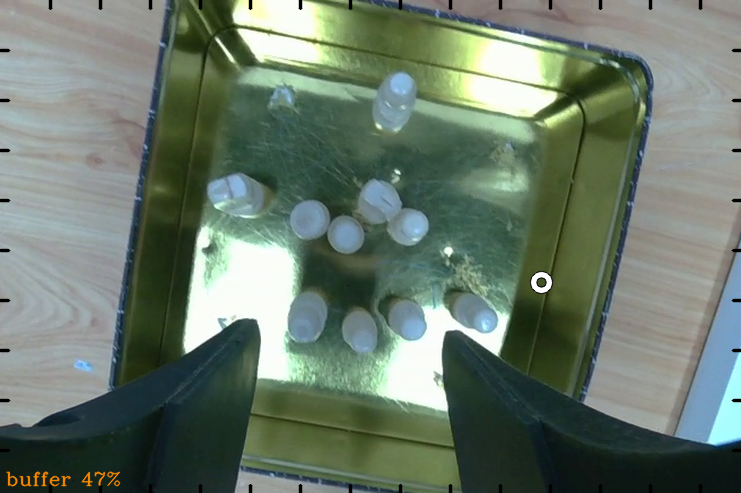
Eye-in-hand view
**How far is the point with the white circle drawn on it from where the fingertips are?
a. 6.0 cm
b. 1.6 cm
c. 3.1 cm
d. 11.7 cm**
d

